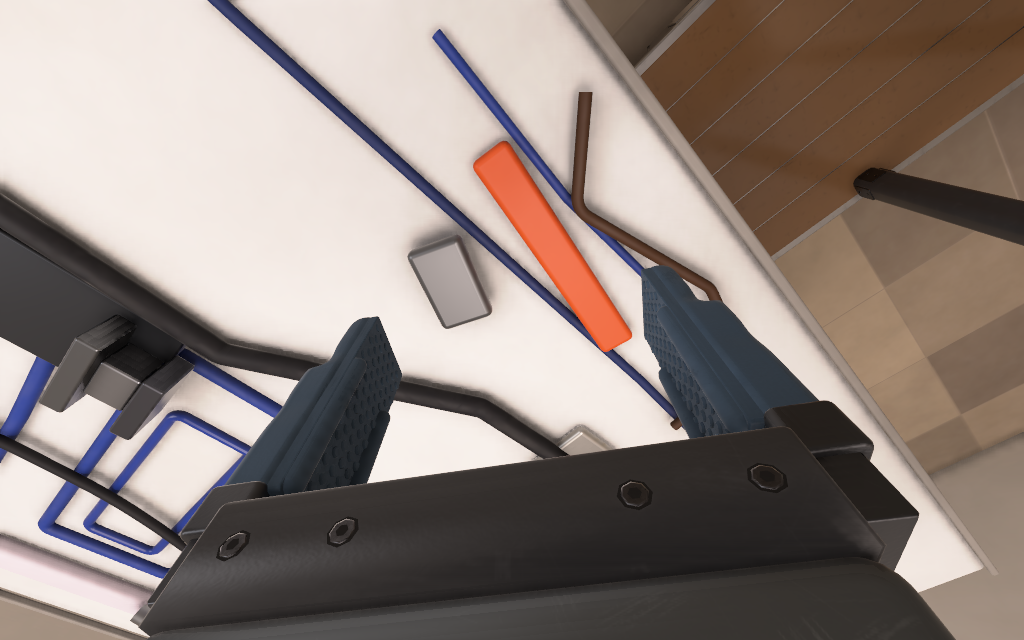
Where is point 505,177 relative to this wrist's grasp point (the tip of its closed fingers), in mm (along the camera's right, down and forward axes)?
(-6, -115, 173)

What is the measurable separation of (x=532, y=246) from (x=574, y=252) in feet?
0.122

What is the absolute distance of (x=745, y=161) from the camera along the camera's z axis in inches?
35.47

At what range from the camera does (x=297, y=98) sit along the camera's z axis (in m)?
0.309

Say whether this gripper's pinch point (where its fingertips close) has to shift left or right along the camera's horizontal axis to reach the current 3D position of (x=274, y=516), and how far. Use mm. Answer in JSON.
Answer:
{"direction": "left", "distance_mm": 39}

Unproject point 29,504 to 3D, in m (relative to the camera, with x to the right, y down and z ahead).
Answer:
(-0.628, 0.240, 0.537)

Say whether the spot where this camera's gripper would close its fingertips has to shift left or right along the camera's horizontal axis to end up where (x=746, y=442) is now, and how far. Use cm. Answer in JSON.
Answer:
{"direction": "right", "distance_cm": 3.4}

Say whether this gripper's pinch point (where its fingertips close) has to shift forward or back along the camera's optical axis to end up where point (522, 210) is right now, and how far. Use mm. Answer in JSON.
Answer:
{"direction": "forward", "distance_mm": 186}

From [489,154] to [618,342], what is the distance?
211mm

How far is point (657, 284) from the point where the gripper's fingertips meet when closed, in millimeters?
53

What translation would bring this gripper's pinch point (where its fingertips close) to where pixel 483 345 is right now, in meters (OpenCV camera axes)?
(-0.029, 0.024, 0.266)

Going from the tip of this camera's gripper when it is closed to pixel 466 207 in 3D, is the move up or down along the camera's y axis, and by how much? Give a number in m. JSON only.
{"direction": "up", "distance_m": 0.098}

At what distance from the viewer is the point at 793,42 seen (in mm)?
794

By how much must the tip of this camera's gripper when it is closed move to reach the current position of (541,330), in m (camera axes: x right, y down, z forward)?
(0.029, 0.008, 0.257)

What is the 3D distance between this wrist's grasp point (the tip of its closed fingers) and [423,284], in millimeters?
219

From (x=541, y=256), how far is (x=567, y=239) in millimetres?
26

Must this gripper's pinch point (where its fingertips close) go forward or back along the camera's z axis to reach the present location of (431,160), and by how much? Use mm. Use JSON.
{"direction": "forward", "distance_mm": 178}

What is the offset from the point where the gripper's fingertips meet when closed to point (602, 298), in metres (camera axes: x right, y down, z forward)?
(0.083, -0.022, 0.227)

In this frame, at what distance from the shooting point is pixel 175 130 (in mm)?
320

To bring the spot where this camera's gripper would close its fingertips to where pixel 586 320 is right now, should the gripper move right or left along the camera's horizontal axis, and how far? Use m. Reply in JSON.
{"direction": "right", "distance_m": 0.070}
